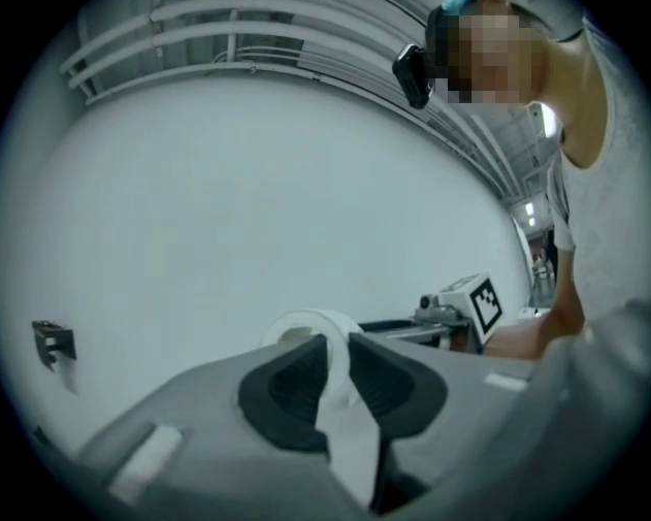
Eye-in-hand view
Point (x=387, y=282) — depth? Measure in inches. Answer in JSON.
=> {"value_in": 18.8}
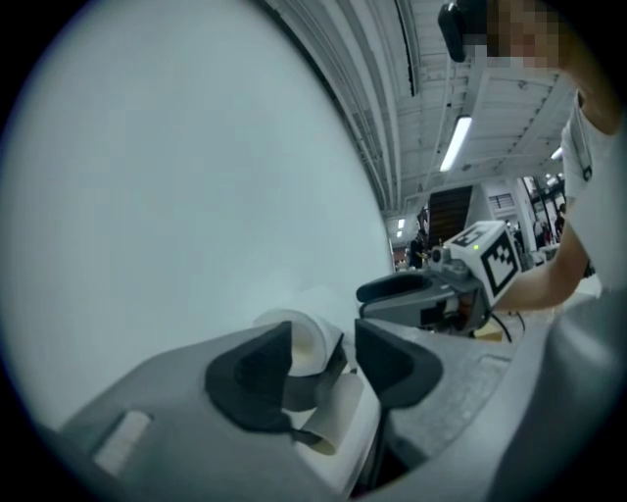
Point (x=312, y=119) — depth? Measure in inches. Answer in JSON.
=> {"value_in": 17.3}
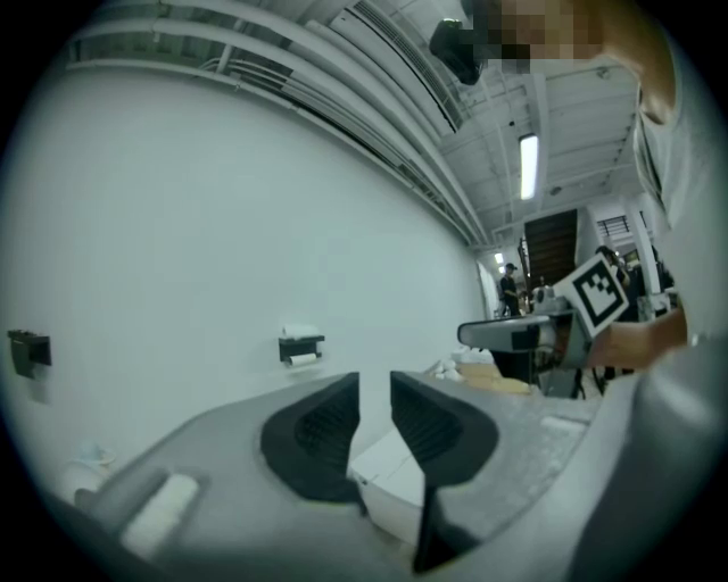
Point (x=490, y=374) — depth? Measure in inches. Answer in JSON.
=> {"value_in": 41.4}
